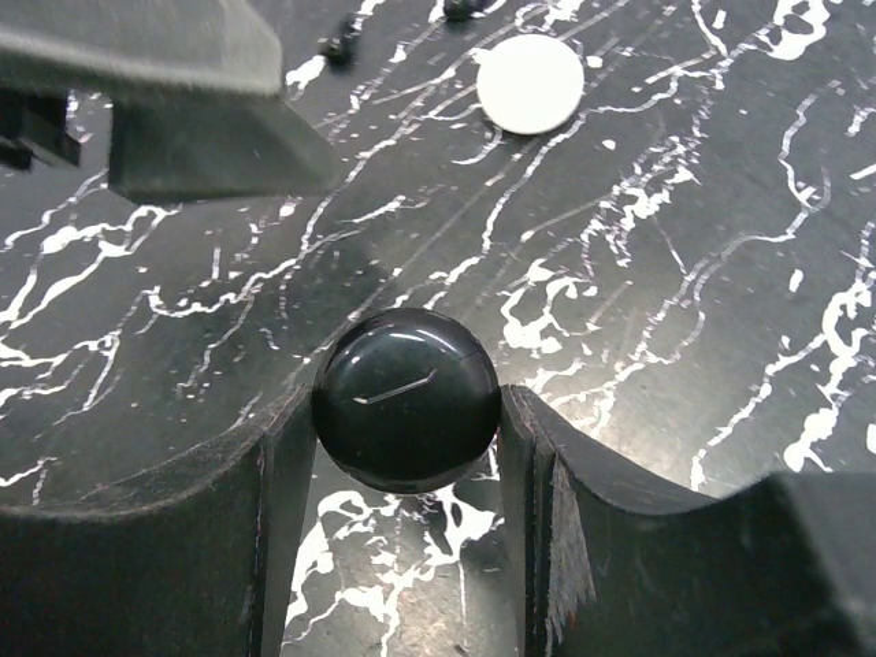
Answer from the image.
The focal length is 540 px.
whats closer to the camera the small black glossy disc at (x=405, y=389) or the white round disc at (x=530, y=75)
small black glossy disc
